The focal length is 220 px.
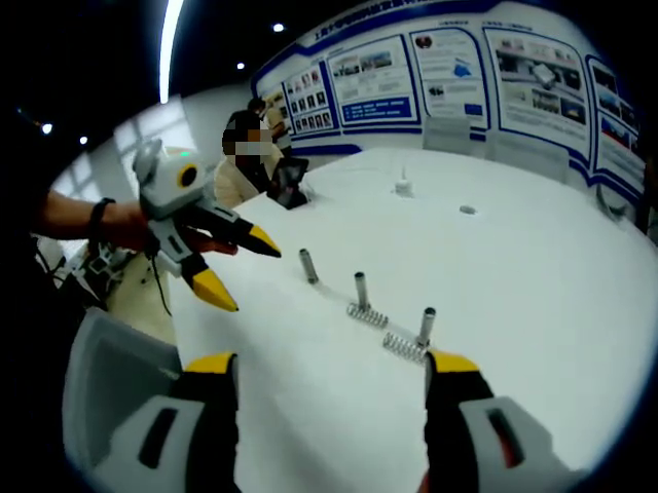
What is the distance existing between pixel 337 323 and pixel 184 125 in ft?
15.632

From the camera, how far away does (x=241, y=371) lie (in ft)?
0.716

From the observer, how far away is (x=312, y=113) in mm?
2762

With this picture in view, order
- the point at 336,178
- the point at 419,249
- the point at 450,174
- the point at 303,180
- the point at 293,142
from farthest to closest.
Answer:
the point at 293,142, the point at 303,180, the point at 336,178, the point at 450,174, the point at 419,249

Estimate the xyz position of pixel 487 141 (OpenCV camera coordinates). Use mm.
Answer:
(689, -502, 672)

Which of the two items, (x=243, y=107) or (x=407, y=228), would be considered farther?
(x=243, y=107)

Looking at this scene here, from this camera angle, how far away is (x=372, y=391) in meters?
0.178

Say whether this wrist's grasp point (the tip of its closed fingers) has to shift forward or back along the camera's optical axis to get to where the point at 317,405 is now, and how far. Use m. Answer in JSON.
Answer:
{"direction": "forward", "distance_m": 0.050}

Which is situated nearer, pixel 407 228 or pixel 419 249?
pixel 419 249

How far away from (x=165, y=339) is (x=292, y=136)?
358.9 cm

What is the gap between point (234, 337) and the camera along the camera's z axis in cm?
26.3

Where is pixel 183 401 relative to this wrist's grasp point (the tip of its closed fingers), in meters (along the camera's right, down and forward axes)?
(-0.063, -0.004, -0.070)

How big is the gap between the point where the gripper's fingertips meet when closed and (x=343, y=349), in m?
0.109

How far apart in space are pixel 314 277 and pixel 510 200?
1.716ft

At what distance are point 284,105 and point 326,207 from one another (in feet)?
11.980

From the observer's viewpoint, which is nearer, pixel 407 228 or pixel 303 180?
pixel 407 228

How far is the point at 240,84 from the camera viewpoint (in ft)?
10.864

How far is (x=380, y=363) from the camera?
0.661 ft

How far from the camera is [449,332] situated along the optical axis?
0.683 ft

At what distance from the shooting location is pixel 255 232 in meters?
0.236

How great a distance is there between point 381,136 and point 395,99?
51.9cm

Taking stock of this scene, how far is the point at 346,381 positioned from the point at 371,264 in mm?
186

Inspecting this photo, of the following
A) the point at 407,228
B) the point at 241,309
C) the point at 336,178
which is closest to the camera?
the point at 241,309

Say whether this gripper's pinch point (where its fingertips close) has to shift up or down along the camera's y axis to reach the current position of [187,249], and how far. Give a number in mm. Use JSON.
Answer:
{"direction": "up", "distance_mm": 67}

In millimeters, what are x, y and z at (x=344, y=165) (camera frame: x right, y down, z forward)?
(54, -376, 860)

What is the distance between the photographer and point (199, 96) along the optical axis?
9.447 feet

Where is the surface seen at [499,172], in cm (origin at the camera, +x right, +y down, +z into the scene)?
(61.8, -30.6, 57.9)
